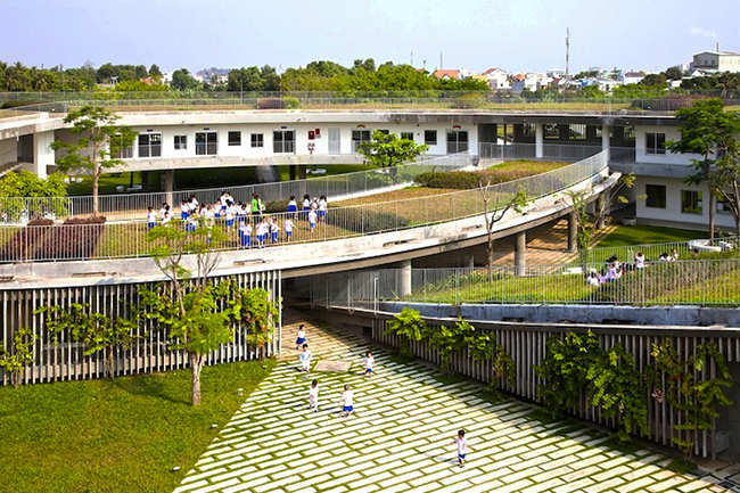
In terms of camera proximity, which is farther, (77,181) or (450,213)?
(77,181)

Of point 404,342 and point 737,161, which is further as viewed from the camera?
point 737,161

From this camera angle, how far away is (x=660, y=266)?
22328mm

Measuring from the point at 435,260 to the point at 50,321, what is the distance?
50.1ft

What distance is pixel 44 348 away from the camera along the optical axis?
2420 centimetres

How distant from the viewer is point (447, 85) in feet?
260

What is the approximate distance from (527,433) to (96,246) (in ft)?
41.2

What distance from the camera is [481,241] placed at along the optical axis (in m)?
33.5

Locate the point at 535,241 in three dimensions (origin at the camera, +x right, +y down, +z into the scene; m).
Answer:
(7.37, -0.20, 41.78)

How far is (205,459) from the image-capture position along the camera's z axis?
65.4 ft

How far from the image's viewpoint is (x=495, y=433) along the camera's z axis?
21.4 meters

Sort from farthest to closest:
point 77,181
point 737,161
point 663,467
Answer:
point 77,181
point 737,161
point 663,467

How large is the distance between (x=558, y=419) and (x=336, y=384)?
597 centimetres

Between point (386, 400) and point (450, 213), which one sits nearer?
point (386, 400)

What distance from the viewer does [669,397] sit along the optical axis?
2011 centimetres

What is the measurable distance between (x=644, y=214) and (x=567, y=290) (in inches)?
930

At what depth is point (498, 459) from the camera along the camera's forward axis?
19953mm

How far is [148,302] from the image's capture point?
2453 centimetres

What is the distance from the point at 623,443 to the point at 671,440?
3.34 feet

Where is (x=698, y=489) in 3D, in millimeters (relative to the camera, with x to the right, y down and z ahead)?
(6543, 4831, 18703)

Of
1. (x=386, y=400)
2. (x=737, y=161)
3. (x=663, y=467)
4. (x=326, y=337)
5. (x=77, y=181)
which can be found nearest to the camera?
(x=663, y=467)

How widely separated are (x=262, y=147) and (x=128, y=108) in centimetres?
736

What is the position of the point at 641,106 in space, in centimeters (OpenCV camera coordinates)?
(1320, -681, 4562)
